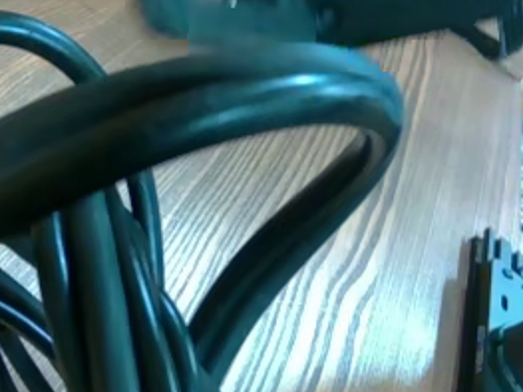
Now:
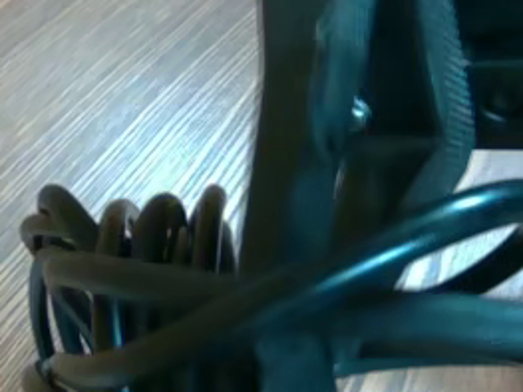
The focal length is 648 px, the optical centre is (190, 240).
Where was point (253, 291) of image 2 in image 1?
moved
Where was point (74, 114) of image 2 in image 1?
hidden
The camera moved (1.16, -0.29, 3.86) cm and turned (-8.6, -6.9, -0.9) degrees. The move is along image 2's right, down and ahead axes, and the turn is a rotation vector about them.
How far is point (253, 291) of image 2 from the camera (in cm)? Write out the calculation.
Same point in image 1: it moved, so can't triangulate
Estimated depth ≈ 6.4 cm
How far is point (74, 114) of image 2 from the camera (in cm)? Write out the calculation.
Same point in image 1: hidden, so can't triangulate
Estimated depth ≈ 29.8 cm
